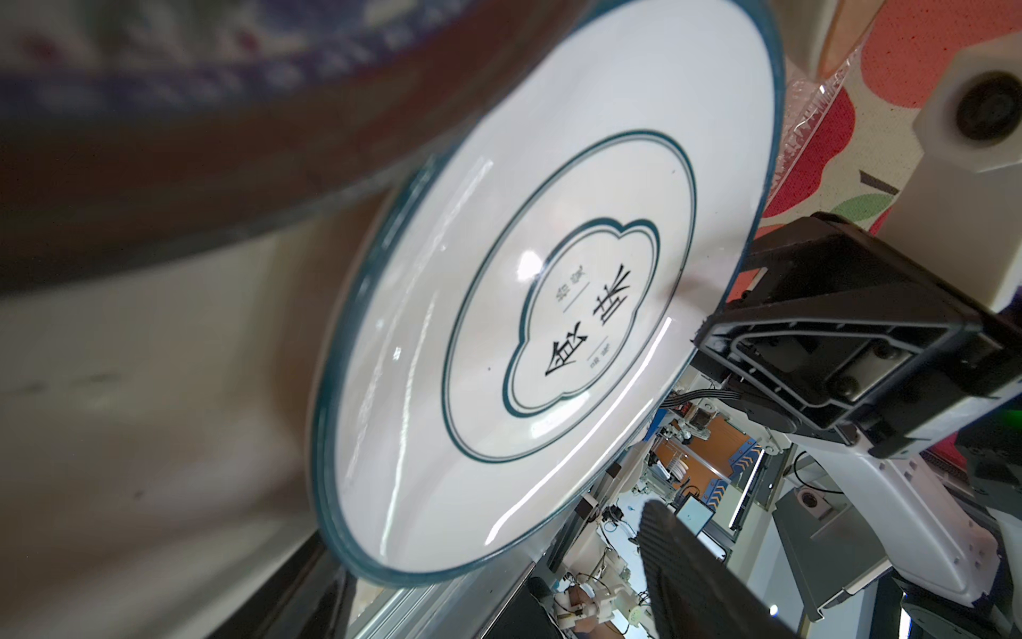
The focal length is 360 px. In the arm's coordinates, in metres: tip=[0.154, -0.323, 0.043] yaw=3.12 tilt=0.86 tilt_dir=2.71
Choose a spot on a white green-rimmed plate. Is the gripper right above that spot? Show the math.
White green-rimmed plate: pixel (544, 278)
Going straight down, the gripper lands at: (438, 452)
Offset right in the image ≈ 0.043 m
Offset up in the image ≈ 0.038 m
Image right, in the arm's axes = (cos(yaw), sin(yaw)) = (cos(3.12), sin(3.12)) = (-1.000, 0.022)
Image up, in the arm's axes = (-sin(yaw), cos(yaw)) = (-0.022, -1.000)
Move = offset right · image right + offset up · image up = 0.043 · (-1.000, 0.022) + 0.038 · (-0.022, -1.000) = (-0.044, -0.037) m
Goal = tip + move = (0.154, -0.323) + (-0.044, -0.037) = (0.110, -0.360) m
Distance to move = √((-0.044)² + (-0.037)²) = 0.057 m
Lined up (within 0.02 m)? 0.057 ≥ 0.02, so no
